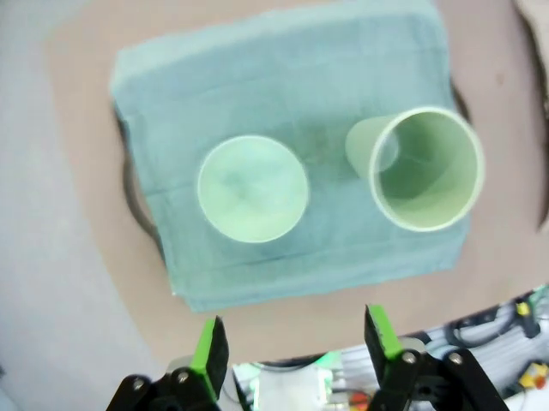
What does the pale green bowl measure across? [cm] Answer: 11.5 centimeters
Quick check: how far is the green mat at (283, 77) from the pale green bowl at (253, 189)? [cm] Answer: 13.0 centimeters
